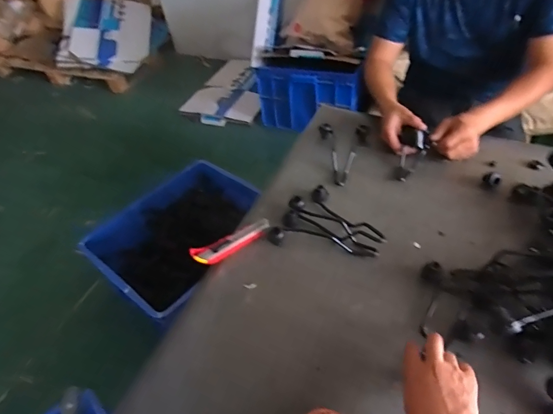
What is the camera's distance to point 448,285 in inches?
23.69

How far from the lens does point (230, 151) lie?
226.4 centimetres

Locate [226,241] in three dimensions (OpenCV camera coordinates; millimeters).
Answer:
(-91, 65, 688)

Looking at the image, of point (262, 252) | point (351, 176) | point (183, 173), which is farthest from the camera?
point (183, 173)

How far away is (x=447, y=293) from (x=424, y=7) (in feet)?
2.410

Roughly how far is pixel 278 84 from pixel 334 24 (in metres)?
0.423

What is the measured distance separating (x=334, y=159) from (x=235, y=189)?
886 mm

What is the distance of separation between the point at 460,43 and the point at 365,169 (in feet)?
1.488

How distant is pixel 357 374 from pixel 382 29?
0.881 meters

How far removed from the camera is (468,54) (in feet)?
3.117

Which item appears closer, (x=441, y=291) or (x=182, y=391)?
(x=182, y=391)

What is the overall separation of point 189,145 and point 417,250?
1.771m

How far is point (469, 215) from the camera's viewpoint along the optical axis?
70.6 cm

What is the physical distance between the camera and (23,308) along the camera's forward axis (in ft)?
5.228

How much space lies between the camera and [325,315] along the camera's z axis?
0.599 metres

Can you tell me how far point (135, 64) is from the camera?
265.5cm

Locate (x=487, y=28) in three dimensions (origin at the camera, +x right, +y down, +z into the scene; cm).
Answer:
(50.9, -43.1, 88.6)

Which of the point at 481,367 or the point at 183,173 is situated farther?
the point at 183,173

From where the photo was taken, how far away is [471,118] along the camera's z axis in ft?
2.601

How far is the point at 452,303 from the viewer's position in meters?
0.578

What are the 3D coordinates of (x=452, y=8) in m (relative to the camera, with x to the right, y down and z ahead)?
(0.431, -0.485, 0.903)

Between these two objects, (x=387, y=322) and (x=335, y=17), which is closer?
(x=387, y=322)

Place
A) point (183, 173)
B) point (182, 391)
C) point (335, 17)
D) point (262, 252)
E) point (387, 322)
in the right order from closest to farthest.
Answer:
point (182, 391) < point (387, 322) < point (262, 252) < point (183, 173) < point (335, 17)
